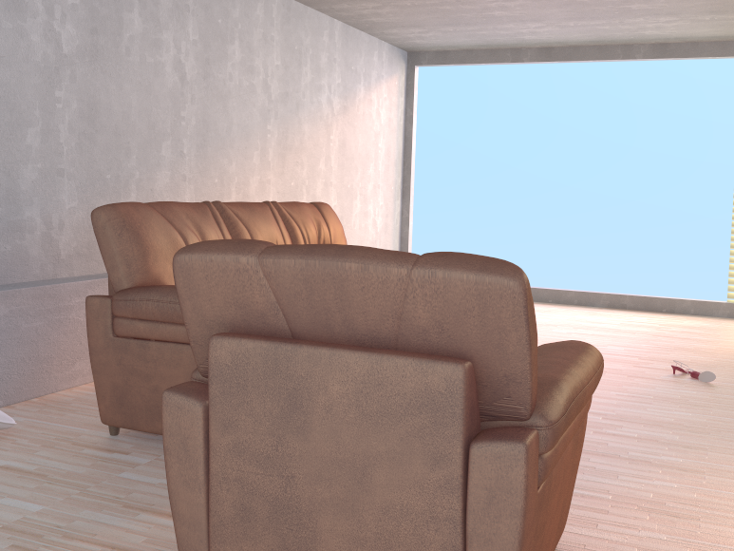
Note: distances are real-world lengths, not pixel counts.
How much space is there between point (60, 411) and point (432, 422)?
259cm

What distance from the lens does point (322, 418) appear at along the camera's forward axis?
185 cm

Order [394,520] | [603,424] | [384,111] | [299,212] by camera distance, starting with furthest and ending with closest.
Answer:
[384,111], [299,212], [603,424], [394,520]

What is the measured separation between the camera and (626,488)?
10.1ft

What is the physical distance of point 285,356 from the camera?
187 cm

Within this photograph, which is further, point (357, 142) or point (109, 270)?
point (357, 142)

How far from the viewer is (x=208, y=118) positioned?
5.46m

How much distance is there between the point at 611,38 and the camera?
7456 mm

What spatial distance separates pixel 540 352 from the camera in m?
2.33

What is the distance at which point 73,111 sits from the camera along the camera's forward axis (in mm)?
4358

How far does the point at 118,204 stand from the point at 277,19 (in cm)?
320

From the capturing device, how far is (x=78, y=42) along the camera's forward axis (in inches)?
171

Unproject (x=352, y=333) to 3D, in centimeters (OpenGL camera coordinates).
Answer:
(-3, -13, -187)

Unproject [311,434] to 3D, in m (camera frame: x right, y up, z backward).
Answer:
(-0.12, -0.35, -1.86)

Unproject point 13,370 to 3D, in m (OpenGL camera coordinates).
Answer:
(-1.63, -0.43, -3.91)

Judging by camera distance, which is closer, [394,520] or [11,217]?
[394,520]

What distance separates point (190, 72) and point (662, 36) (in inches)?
169

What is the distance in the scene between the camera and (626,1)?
6021 millimetres

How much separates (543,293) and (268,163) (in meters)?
3.34

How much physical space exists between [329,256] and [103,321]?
6.06 ft

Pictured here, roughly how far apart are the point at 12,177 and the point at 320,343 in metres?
2.76

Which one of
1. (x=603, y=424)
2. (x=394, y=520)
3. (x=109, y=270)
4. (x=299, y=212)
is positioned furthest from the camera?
(x=299, y=212)

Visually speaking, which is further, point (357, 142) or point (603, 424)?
point (357, 142)
